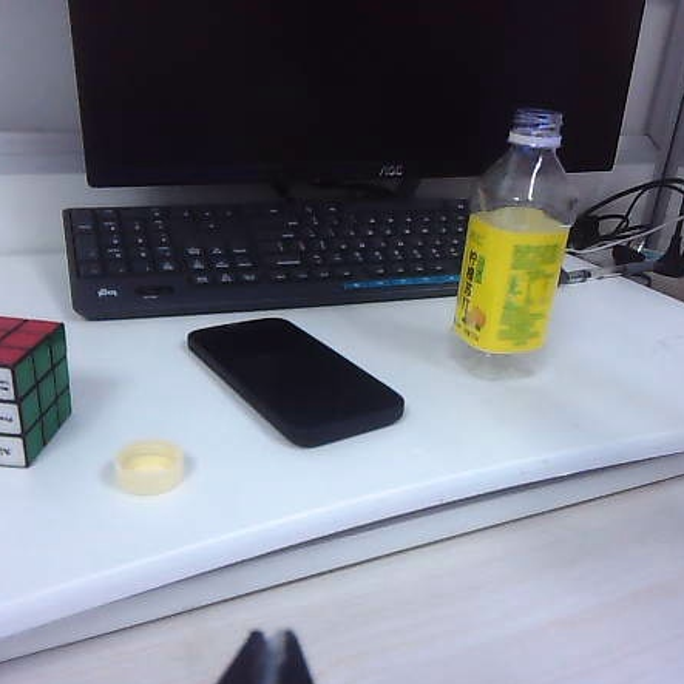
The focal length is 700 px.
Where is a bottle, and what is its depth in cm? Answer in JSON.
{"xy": [522, 207], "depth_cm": 43.2}
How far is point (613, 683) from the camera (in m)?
0.33
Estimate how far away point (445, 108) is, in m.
0.66
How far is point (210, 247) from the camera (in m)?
0.59
